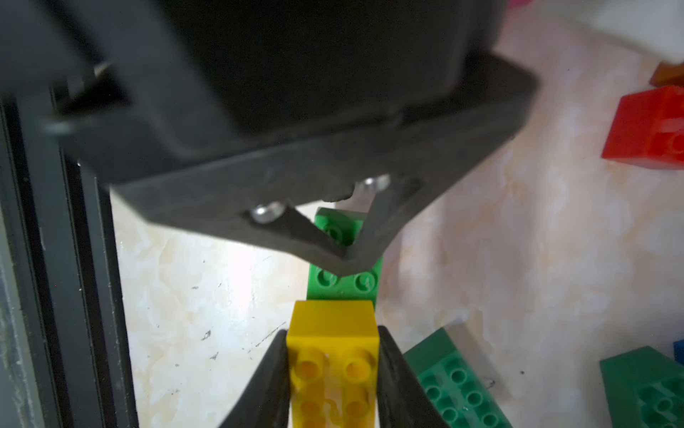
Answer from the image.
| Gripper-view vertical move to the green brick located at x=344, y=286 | up |
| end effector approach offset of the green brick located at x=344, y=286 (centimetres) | 1.2 |
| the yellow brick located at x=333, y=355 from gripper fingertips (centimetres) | 1.3 |
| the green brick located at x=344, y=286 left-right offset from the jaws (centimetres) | right 0.3 |
